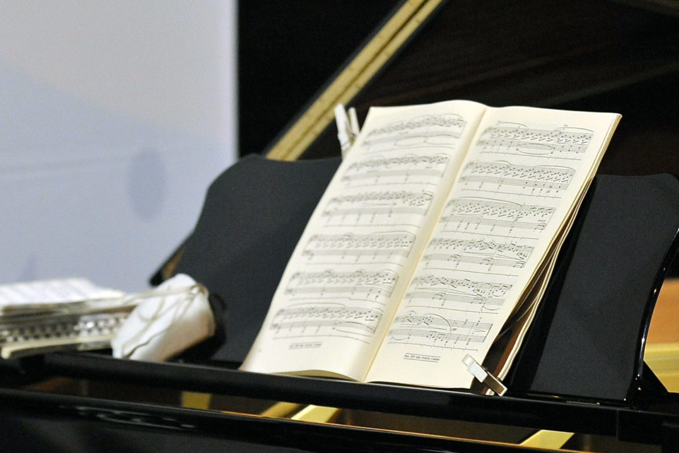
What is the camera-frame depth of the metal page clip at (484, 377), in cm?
590.3
